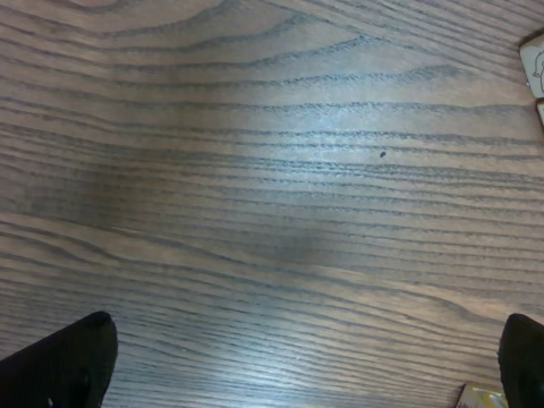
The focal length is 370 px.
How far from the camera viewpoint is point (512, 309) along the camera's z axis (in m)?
0.21

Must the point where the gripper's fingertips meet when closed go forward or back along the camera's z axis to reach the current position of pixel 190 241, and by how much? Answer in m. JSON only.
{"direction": "forward", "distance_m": 0.095}

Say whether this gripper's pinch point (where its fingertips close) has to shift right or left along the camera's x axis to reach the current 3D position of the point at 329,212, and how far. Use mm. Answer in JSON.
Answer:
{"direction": "right", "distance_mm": 23}

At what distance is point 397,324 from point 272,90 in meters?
0.15

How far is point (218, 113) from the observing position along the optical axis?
0.592 feet

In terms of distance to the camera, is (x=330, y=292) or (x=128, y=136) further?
(x=330, y=292)

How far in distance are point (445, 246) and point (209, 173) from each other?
136 mm

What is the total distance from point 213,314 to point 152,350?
3.7 cm

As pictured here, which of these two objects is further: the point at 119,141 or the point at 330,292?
the point at 330,292

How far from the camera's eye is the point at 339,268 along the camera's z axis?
0.20 metres

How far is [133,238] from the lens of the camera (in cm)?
18.7

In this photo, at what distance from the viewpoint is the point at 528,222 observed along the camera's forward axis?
20.3 cm

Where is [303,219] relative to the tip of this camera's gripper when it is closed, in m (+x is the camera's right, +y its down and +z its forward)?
(0.009, -0.026, 0.097)

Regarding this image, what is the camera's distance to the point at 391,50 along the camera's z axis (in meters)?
0.18

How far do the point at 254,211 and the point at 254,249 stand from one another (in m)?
0.02

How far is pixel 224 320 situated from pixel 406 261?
10.4cm

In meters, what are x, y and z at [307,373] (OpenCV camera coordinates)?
(0.021, 0.096, 0.207)

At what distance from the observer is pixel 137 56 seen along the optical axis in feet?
0.57

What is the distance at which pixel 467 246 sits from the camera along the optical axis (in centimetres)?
20.2

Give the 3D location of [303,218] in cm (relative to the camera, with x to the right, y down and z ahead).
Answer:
(1.7, 0.7, 19.2)

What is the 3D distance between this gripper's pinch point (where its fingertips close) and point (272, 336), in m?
0.11

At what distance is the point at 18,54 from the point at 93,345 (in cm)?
14.8

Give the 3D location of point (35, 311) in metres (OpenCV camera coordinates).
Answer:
(-0.115, 0.053, 0.189)

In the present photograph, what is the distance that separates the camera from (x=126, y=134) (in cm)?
17.9

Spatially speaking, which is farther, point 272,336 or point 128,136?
point 272,336
